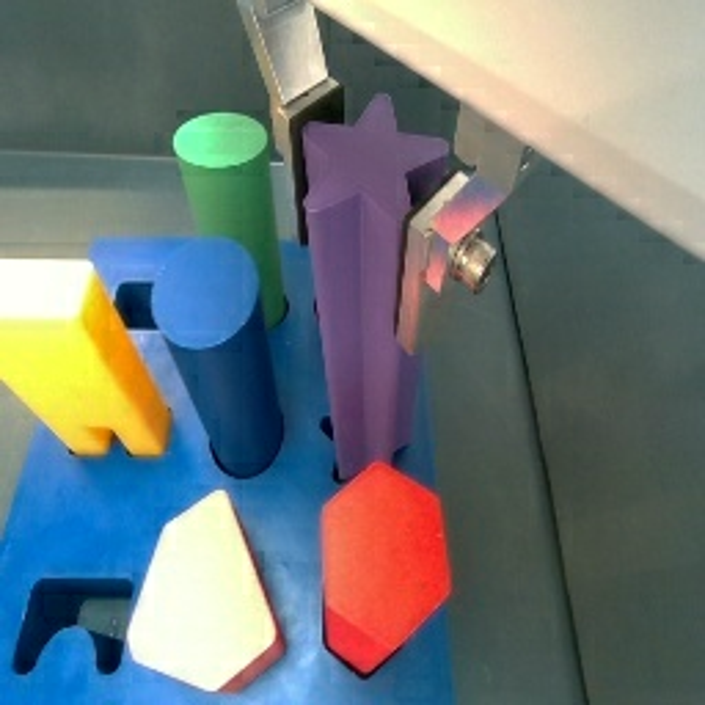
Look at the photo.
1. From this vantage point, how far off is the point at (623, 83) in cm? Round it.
The camera is 6 cm from the point at (623, 83).
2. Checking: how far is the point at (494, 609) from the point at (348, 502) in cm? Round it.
Estimated: 18 cm.
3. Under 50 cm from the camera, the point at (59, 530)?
Yes.
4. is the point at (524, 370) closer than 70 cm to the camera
Yes.
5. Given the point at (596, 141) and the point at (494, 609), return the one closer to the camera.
I'd say the point at (596, 141).
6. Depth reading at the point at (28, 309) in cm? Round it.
The depth is 16 cm.
